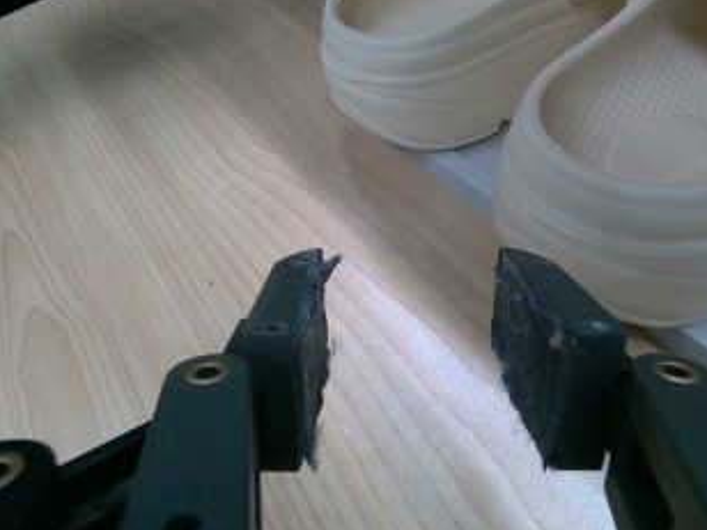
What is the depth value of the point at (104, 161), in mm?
273 mm
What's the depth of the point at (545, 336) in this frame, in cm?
8.0 cm
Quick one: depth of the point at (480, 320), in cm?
17.8 cm
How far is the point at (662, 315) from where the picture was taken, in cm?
14.1 cm
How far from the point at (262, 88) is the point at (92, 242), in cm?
12.3 cm
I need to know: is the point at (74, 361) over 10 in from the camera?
No
